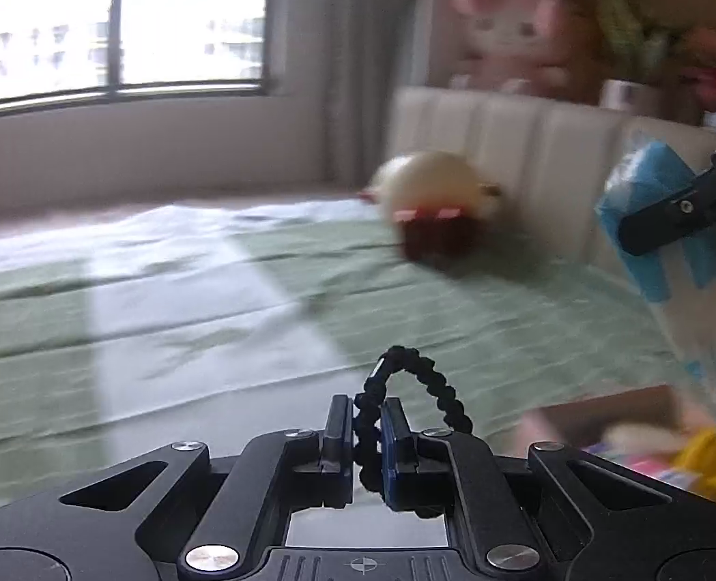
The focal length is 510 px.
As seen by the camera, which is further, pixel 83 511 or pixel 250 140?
pixel 250 140

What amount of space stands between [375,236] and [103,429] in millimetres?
736

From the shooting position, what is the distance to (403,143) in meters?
1.372

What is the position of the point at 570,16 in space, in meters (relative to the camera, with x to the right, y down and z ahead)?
(0.563, -0.727, 1.133)

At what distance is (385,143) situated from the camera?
2.129m

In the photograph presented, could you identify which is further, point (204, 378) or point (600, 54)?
point (600, 54)

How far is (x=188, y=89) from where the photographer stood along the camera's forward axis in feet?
6.286

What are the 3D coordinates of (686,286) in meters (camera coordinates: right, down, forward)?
(0.148, -0.002, 0.196)

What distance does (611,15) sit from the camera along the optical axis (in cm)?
92.9

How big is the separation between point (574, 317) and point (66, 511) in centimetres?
81.5

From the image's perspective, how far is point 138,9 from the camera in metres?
1.714

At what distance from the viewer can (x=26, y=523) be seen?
0.198 feet

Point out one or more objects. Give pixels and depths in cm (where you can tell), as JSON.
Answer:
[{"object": "cardboard box", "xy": [661, 451], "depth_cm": 39.7}, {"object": "padded headboard", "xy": [538, 144], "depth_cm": 95.4}, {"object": "green checked bed cover", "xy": [20, 355], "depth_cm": 58.5}, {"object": "packet", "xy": [708, 308], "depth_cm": 19.7}, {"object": "black beaded bracelet", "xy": [416, 382]}]

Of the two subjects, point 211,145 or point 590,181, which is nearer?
point 590,181

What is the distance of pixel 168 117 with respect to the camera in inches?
74.11

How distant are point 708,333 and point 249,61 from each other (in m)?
2.167

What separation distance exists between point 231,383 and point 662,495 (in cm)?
55.3

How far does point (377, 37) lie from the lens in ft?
6.439
